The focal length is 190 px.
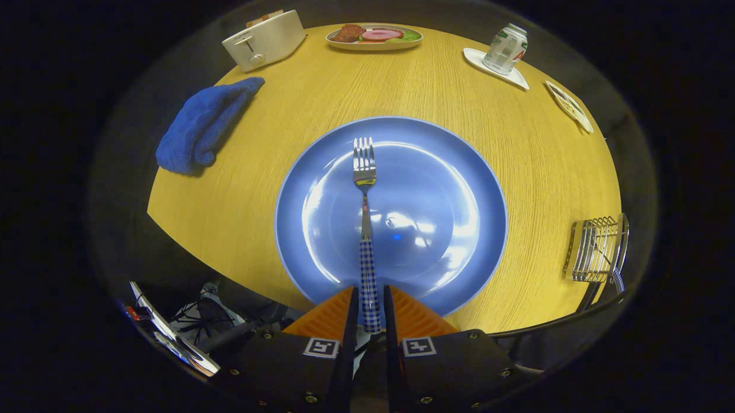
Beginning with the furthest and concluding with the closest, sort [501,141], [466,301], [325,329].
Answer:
[501,141]
[466,301]
[325,329]

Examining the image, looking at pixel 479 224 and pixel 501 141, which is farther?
pixel 501 141

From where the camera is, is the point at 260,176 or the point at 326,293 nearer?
the point at 326,293

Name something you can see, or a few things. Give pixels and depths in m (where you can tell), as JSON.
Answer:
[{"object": "wire cutlery holder", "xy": [593, 249]}, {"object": "blue plate", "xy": [464, 189], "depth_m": 0.175}]

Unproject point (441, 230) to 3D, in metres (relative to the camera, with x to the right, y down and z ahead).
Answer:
(0.071, 0.025, 0.173)

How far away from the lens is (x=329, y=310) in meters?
0.102

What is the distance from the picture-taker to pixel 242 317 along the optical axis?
0.492 m

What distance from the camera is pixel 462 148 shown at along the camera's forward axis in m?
0.165

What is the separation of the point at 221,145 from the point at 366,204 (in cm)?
25.2

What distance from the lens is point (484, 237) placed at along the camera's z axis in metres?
0.158

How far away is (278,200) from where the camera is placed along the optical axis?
157 millimetres

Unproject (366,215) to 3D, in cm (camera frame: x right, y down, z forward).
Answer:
(-0.1, 1.0, 17.5)

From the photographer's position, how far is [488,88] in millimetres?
213

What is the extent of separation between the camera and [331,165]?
0.183 meters

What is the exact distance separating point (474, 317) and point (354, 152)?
248 mm

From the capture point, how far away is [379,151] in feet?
0.615

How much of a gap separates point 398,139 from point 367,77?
0.156 m

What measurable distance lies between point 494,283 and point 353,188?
0.647ft
